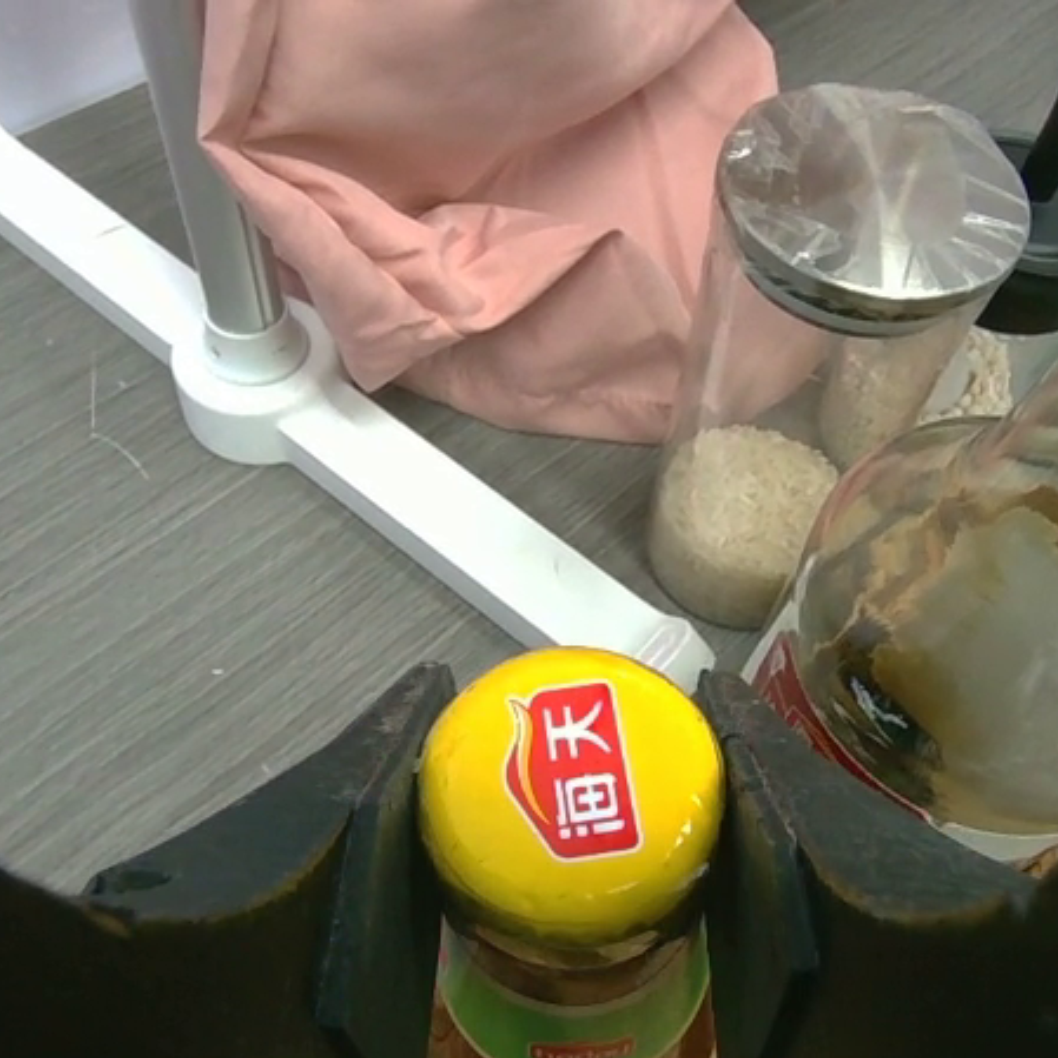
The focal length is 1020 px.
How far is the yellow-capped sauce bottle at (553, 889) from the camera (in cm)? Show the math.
Physical size ≈ 2.5 cm
Opposite edges: (446, 889), (698, 889)
Size in pixels = 698 - 446 = 252 px
Distance from the camera = focal length · physical size / size in pixels = 1020 · 2.5 / 252 = 10.1 cm
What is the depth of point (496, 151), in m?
0.309
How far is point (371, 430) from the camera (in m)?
0.339
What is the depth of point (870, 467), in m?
0.158
